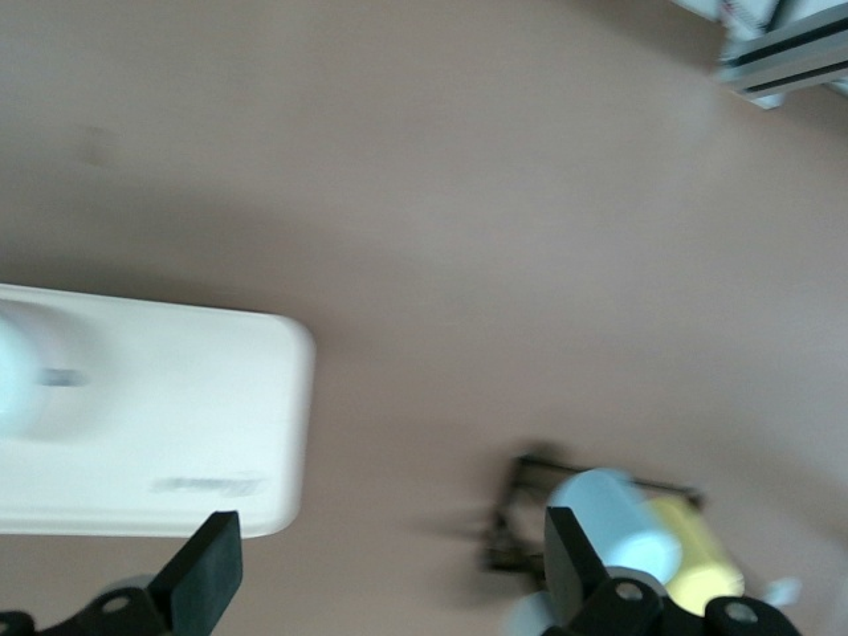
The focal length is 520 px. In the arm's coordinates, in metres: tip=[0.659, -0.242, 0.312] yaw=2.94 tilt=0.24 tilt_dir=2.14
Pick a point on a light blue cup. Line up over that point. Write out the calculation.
Light blue cup: pixel (628, 537)
Spot straight below the gripper: (357, 303)
Offset right in the image ≈ 0.188 m
Offset up in the image ≈ -0.155 m
Image right, in the arm's axes = (cos(yaw), sin(yaw)) = (cos(2.94), sin(2.94)) = (-0.980, 0.200)
Image up, in the arm's axes = (-sin(yaw), cos(yaw)) = (-0.200, -0.980)
Move = offset right * image right + offset up * image up = 0.188 * (-0.980, 0.200) + (-0.155) * (-0.200, -0.980) = (-0.153, 0.190) m
New position = tip + move = (0.659, -0.242) + (-0.153, 0.190) = (0.506, -0.052) m
Length of the move = sqrt((-0.153)^2 + 0.190^2) = 0.244 m
Already lined up (within 0.02 m)? 0.244 >= 0.02, so no
